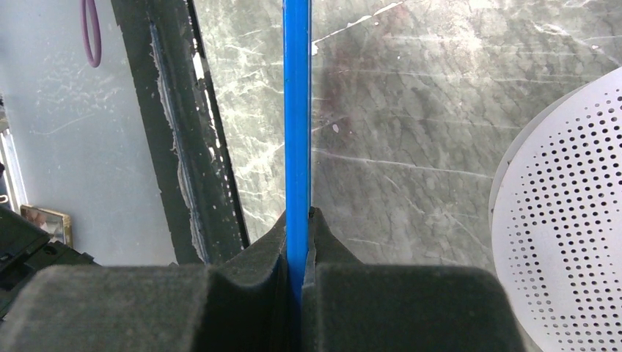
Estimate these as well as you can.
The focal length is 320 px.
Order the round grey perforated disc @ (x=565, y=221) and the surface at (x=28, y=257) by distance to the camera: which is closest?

The surface at (x=28, y=257).

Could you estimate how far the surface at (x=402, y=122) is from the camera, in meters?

0.272 m.

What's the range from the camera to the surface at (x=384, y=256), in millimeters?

291 mm.

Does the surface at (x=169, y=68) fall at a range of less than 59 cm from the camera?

Yes.

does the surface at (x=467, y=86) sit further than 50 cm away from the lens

No.

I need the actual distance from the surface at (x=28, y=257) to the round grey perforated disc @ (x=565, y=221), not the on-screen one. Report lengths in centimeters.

27.2 cm.

